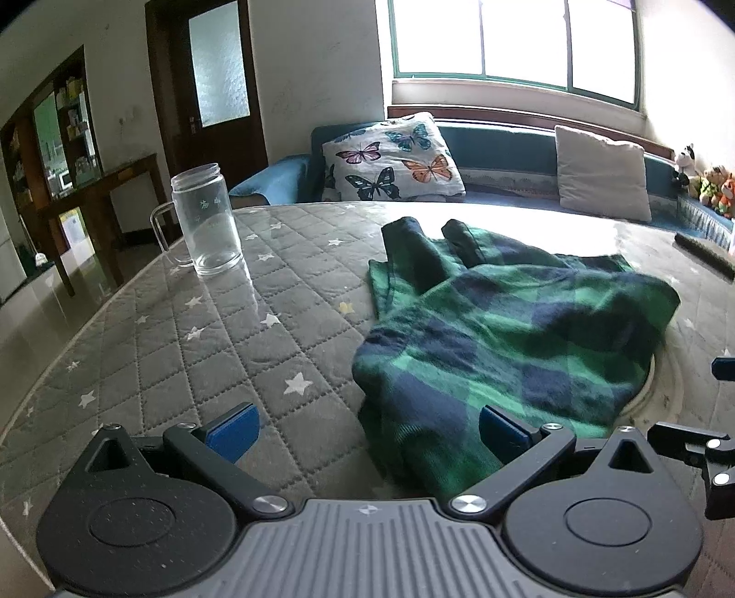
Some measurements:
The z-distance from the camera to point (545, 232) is 484 mm.
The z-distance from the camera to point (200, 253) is 427 mm.
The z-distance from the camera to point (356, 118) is 1772 mm.
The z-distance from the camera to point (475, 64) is 1955 mm.
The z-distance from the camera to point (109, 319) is 379 mm.
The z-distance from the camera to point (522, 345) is 256 mm.
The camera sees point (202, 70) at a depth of 1858 mm.
